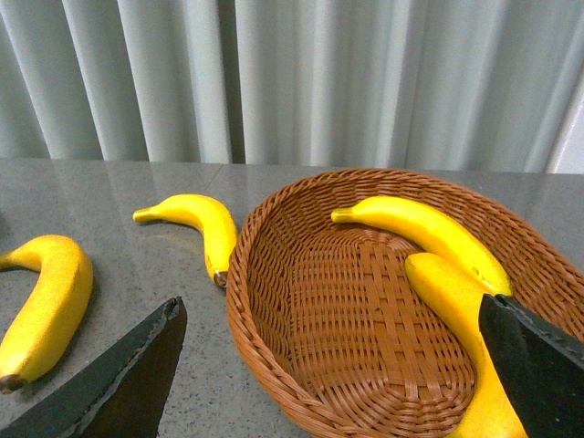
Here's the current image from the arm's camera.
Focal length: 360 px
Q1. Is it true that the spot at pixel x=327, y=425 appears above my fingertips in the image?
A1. No

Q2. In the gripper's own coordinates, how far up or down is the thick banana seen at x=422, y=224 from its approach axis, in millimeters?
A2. Down: 115 millimeters

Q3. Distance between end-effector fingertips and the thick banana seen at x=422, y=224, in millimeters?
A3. About 294 millimeters

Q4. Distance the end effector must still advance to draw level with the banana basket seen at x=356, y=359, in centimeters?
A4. About 10.4 centimeters

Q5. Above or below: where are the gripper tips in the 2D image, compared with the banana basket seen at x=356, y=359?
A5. Above

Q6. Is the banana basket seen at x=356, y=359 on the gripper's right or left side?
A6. Right

